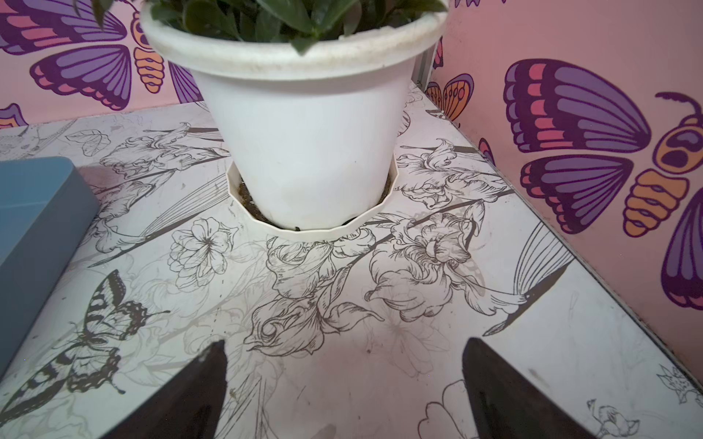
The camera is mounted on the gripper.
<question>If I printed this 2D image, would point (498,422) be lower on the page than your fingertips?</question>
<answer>yes</answer>
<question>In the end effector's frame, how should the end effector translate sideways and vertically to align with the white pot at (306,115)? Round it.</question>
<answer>2 cm to the left, 7 cm up</answer>
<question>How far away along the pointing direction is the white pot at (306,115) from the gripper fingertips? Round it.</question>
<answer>7 cm</answer>
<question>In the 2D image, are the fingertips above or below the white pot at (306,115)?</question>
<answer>below</answer>
